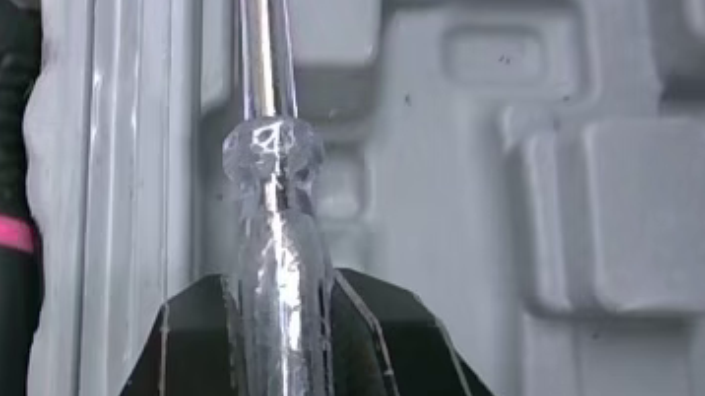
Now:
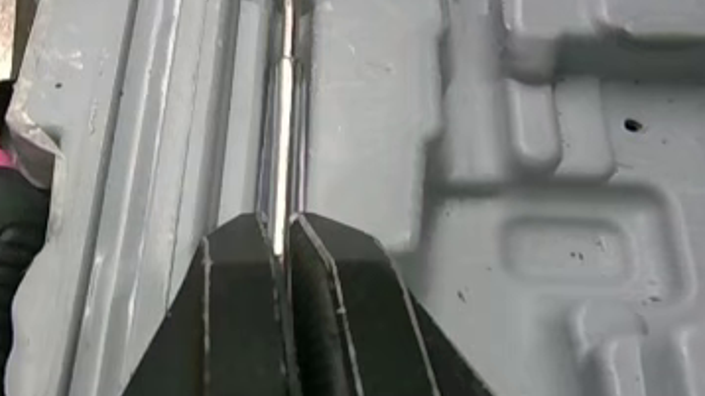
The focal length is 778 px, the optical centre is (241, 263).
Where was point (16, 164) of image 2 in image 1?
out of view
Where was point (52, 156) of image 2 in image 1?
out of view
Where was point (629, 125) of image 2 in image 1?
out of view
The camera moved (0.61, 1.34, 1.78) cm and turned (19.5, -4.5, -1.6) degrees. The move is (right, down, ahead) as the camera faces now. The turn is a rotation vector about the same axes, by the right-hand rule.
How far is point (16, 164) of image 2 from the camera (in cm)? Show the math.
In image 1: out of view, so can't triangulate
Depth by eye: about 11.3 cm
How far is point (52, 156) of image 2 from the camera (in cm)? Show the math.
In image 1: out of view, so can't triangulate
Depth by eye: about 10.9 cm
